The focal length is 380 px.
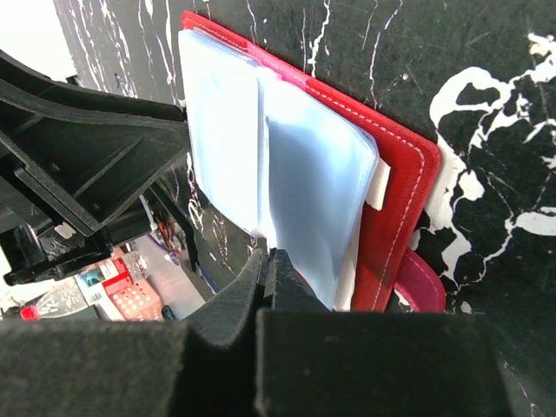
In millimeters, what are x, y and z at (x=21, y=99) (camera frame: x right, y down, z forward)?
(-115, -49, 171)

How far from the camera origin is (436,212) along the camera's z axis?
11.6 cm

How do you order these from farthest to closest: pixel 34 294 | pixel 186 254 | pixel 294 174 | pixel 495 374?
pixel 34 294 > pixel 186 254 > pixel 294 174 > pixel 495 374

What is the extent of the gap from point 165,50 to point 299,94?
0.14 m

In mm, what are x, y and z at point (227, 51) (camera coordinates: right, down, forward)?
(-23, -71, 170)

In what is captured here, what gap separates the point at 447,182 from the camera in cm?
10.9

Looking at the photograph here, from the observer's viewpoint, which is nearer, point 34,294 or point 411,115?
point 411,115

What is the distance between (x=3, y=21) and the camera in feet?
1.71

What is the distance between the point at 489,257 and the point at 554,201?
0.086 feet

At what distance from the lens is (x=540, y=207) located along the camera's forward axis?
89mm

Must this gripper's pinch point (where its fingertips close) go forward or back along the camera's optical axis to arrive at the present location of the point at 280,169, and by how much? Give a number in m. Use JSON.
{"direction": "forward", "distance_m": 0.024}

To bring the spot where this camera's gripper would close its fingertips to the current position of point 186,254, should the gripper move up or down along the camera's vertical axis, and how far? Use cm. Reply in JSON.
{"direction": "down", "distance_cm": 3.1}

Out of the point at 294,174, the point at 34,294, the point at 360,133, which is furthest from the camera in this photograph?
the point at 34,294

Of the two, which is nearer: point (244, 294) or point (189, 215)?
point (244, 294)

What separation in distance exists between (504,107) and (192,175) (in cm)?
24.4

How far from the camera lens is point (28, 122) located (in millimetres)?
178

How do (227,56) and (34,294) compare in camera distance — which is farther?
(34,294)

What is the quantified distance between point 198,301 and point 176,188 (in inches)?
7.27

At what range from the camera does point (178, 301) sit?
0.62 m

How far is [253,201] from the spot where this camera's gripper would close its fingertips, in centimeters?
6.0

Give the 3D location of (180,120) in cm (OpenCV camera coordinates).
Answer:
(-6.5, -5.9, 25.4)

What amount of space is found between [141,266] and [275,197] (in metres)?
0.68

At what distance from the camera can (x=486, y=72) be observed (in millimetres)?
88

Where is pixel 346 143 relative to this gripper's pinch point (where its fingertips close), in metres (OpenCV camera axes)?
(0.027, -0.042, -0.018)

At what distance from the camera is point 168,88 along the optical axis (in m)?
0.27

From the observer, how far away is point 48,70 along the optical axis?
0.58 m

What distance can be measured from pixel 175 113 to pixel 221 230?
0.09m
